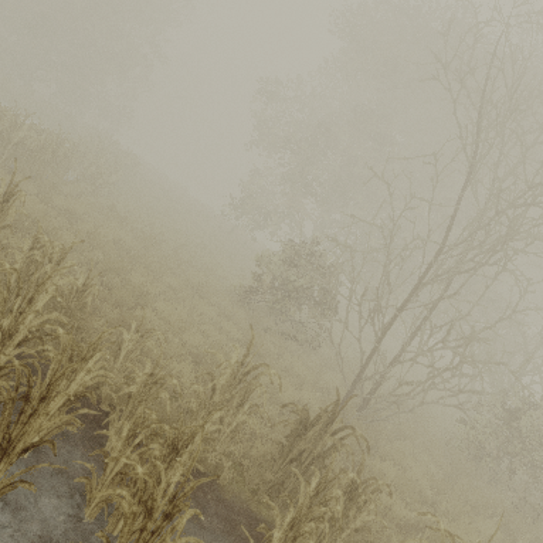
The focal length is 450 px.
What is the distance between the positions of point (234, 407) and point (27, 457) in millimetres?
2583

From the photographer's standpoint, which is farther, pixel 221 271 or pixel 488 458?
pixel 221 271

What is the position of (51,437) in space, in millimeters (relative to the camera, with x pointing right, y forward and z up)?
(-2537, 5288, -1872)

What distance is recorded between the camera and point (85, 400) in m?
6.21

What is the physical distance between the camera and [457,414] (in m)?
18.9

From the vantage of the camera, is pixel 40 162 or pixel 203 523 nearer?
pixel 203 523

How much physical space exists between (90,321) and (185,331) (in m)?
3.02

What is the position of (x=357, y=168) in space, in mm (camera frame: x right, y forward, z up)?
(4461, 23812, 5525)

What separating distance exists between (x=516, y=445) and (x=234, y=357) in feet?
31.9

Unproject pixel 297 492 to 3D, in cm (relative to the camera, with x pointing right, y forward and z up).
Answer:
(29, 648, -283)

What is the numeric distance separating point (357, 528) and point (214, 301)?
24.0 feet

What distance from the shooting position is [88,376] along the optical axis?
470 cm

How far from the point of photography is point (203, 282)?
13.1 meters

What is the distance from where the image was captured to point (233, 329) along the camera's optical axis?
1081 centimetres

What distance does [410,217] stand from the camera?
25706mm

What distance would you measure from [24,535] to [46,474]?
0.71 m

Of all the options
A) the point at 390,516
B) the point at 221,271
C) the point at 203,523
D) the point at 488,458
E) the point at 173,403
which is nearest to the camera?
the point at 203,523

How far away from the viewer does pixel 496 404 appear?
1339 centimetres

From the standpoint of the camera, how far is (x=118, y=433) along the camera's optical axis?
222 inches

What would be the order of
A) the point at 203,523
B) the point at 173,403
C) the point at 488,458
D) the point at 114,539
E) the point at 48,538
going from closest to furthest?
the point at 48,538 → the point at 114,539 → the point at 203,523 → the point at 173,403 → the point at 488,458

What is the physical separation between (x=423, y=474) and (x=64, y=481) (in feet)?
25.7

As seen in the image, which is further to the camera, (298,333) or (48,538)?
(298,333)

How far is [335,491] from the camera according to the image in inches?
210
